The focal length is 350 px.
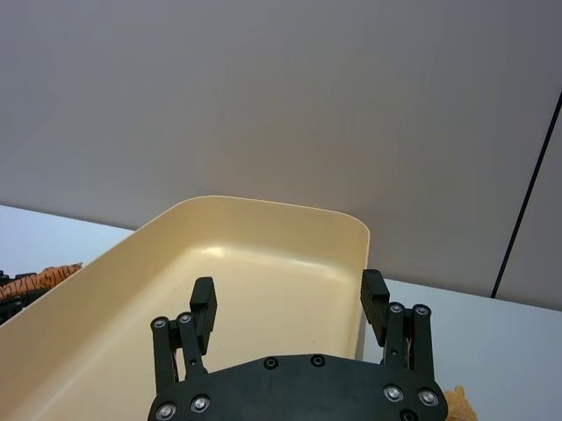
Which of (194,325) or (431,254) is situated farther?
(431,254)

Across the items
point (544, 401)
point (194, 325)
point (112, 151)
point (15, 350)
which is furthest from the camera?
point (112, 151)

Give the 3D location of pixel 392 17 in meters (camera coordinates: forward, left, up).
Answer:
(0.329, -0.106, 0.186)

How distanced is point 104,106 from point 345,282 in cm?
39.4

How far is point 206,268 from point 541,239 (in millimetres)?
394

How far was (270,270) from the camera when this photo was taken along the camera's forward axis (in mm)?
441

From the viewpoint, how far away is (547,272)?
0.39 meters

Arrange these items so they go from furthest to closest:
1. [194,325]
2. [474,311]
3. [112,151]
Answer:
1. [112,151]
2. [474,311]
3. [194,325]

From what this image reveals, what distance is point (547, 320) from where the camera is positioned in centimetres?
38.2

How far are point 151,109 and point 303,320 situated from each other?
0.32 meters

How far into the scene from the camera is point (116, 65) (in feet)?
1.41

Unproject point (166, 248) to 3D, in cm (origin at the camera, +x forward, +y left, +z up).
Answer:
(43.1, 14.6, -4.8)

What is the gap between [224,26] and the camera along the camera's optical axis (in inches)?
14.77

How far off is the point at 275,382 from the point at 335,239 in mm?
328

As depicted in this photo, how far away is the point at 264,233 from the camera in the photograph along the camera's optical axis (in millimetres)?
456

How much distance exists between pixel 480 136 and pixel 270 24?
0.815ft

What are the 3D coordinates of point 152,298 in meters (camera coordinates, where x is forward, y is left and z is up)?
(0.393, 0.149, -0.101)

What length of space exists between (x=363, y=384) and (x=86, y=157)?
0.53 meters

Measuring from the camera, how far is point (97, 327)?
1.103 ft

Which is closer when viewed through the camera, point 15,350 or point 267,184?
point 15,350

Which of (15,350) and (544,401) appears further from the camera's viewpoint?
(544,401)

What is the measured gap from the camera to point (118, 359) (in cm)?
32.3

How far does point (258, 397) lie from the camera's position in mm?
105
